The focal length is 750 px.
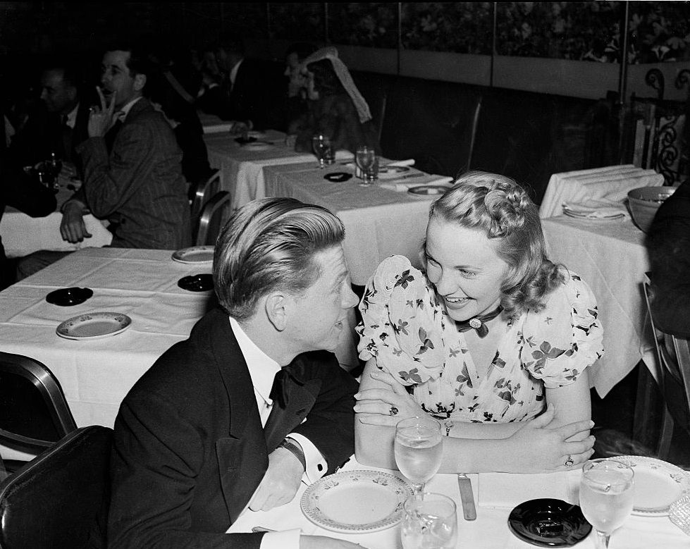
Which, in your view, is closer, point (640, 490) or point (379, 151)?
point (640, 490)

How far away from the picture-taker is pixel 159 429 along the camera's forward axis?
127 cm

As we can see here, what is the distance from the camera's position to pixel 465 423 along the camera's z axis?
5.43ft

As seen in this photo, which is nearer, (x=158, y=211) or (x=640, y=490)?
(x=640, y=490)

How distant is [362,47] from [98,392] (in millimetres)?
6241

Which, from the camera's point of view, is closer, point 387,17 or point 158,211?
point 158,211

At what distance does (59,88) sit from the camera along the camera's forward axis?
462 centimetres

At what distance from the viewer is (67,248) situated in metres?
3.98

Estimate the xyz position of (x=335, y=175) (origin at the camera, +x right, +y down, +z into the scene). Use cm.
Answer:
(-5, -57, 432)

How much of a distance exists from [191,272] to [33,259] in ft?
4.24

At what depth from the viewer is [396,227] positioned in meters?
3.73

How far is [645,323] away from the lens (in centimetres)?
285

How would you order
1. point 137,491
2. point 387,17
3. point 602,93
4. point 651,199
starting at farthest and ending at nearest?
point 387,17
point 602,93
point 651,199
point 137,491

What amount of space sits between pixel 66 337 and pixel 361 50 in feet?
20.2

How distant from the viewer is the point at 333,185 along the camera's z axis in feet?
13.5

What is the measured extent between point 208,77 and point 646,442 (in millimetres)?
6988

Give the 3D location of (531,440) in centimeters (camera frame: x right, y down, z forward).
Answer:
(37, 33, 149)

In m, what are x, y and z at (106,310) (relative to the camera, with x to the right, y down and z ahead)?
(-0.77, 0.12, 2.43)

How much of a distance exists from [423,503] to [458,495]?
0.28 metres

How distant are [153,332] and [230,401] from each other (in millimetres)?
968

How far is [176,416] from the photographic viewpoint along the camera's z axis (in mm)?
1289

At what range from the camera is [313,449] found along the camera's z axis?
5.08 feet

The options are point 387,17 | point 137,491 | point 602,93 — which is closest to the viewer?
point 137,491
